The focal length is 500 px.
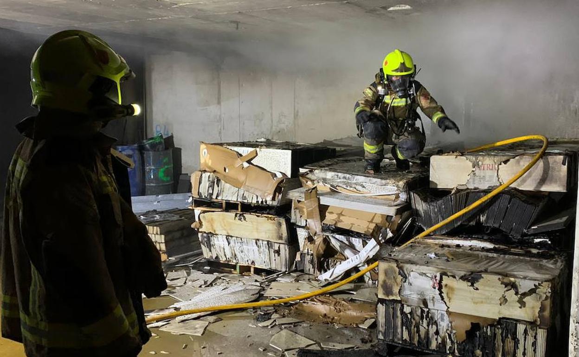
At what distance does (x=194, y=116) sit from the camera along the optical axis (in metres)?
8.13

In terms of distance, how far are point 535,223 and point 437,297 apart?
1090 mm

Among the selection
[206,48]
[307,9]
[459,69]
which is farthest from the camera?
[206,48]

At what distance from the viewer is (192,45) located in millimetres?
7594

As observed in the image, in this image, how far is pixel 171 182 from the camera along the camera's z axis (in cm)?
816

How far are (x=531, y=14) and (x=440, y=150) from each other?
2.15 m

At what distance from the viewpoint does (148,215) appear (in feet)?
18.9

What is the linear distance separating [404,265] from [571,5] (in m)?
3.71

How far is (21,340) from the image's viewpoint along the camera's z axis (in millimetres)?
1721

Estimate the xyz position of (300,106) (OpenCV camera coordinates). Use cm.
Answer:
(16, -102, 712)

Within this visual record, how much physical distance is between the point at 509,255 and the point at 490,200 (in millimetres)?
549

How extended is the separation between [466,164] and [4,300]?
3.11 m

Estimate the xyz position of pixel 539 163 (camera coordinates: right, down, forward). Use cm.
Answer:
(175, -11, 352)

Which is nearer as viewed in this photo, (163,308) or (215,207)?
(163,308)

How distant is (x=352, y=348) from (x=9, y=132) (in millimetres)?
6231

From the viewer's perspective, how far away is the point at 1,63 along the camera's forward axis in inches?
279

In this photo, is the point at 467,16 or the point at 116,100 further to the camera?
the point at 467,16

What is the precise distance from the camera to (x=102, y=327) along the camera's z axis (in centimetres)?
149

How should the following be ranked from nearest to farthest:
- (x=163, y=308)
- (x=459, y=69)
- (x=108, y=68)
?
1. (x=108, y=68)
2. (x=163, y=308)
3. (x=459, y=69)

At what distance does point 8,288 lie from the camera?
5.66 feet

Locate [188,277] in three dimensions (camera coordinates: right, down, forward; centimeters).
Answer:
(-97, 95, 483)

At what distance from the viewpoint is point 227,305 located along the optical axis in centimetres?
397

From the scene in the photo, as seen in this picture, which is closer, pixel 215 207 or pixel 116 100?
pixel 116 100
